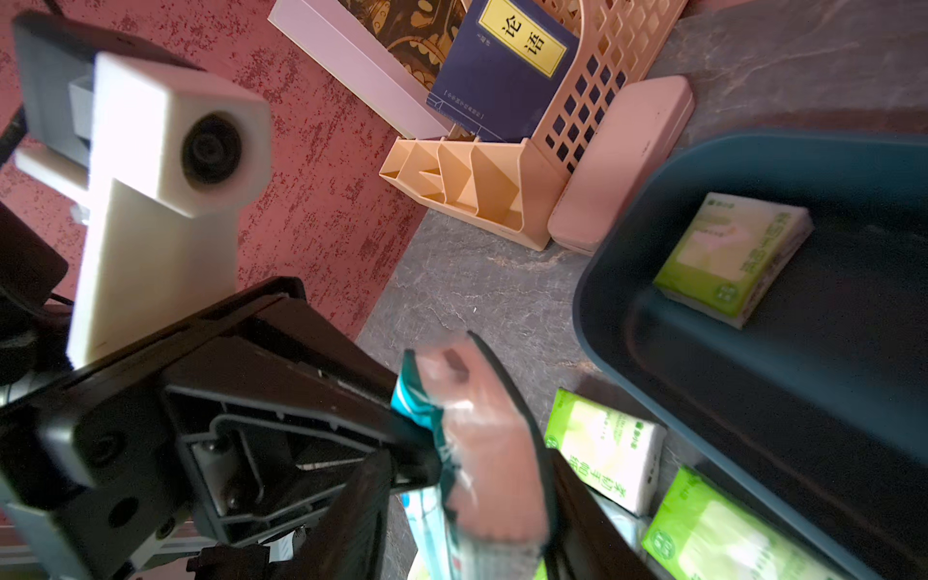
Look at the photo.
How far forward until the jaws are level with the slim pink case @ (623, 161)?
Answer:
approximately 24.8 centimeters
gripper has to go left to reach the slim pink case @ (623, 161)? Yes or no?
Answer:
no
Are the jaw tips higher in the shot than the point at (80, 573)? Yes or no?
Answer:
yes
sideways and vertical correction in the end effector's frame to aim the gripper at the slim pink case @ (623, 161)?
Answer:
right by 14.7 centimeters, then up by 4.9 centimeters
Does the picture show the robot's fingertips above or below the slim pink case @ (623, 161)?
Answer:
below
